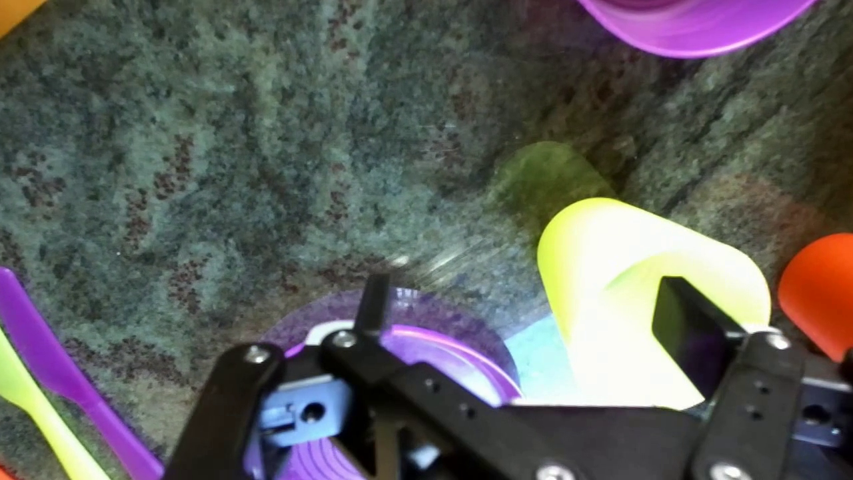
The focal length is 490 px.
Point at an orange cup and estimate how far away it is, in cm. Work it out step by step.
Pixel: (816, 284)
Opposite edges: (815, 241), (815, 343)
Apparent size = 343 - 241 = 102 px
Actual size ≈ 5.5 cm
Distance = focal length × actual size / apparent size = 490 × 5.5 / 102 = 26.4 cm
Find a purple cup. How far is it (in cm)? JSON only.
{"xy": [682, 29], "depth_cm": 20.1}
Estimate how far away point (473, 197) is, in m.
0.245
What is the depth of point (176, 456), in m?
0.080
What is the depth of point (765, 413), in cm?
8.4
